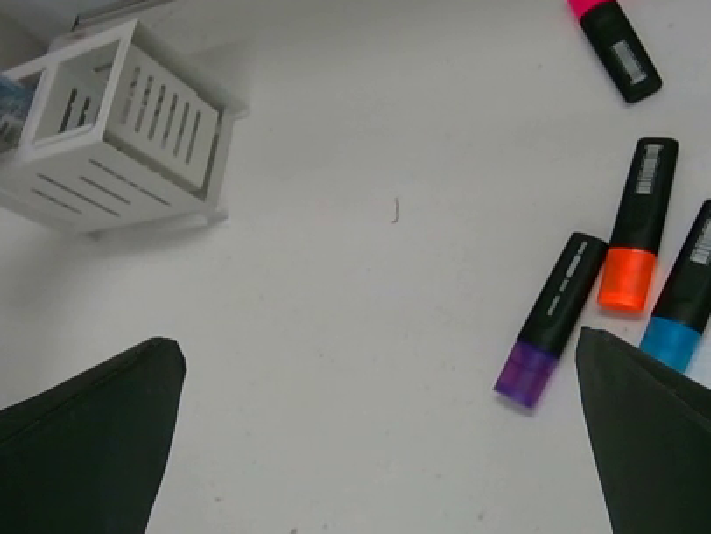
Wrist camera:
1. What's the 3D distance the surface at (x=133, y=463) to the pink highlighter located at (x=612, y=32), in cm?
Approximately 40.4 cm.
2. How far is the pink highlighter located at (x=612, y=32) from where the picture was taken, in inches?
Approximately 16.7 in.
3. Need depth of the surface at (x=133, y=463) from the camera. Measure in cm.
Approximately 12.5 cm.
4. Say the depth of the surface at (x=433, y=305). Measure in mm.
Approximately 446 mm.
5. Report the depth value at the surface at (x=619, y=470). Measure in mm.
Approximately 119 mm.
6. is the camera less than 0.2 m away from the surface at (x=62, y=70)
No.
